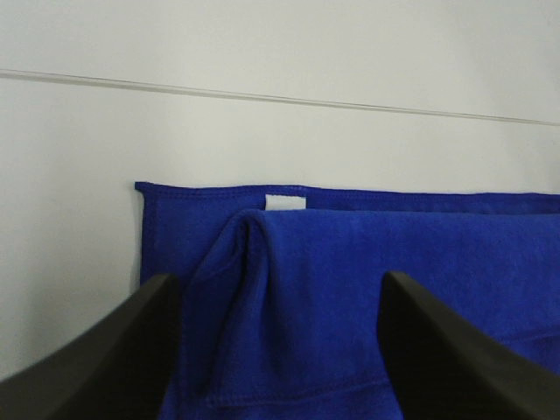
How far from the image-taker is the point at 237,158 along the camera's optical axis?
0.746 feet

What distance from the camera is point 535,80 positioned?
399 mm

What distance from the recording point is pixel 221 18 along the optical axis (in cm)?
26.3

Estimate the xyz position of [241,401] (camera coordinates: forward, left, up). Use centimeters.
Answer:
(17.8, 1.5, -8.6)

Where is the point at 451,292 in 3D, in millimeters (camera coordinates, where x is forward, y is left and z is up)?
(249, -99, -58)

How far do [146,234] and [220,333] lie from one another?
0.054 meters

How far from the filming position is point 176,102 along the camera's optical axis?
226 millimetres

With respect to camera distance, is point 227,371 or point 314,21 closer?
point 227,371

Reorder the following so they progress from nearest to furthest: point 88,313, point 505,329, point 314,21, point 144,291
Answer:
1. point 144,291
2. point 88,313
3. point 505,329
4. point 314,21

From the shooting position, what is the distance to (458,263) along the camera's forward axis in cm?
26.0

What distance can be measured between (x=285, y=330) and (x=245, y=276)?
1.18 inches

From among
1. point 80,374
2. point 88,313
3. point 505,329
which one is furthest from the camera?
point 505,329

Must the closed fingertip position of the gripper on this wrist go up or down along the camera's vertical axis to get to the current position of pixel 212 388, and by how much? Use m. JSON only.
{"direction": "down", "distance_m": 0.048}

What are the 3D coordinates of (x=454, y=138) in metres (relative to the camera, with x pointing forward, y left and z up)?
(0.313, -0.127, 0.038)

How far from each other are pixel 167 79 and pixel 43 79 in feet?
0.189

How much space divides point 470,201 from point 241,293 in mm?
178

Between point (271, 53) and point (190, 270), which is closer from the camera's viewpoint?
point (190, 270)

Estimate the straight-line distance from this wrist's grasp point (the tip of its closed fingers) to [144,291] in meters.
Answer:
0.037

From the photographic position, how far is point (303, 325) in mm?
200

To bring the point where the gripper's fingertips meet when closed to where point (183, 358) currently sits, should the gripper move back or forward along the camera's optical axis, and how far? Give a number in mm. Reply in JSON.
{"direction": "forward", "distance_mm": 57}

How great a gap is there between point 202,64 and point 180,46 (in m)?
0.015

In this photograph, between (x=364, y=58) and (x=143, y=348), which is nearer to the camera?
(x=143, y=348)

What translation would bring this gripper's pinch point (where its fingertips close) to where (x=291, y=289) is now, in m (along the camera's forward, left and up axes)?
(0.079, -0.006, -0.014)

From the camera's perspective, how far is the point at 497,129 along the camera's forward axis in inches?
13.42

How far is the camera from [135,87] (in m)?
0.219

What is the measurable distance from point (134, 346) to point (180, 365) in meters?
0.099

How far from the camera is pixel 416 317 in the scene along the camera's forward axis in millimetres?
94
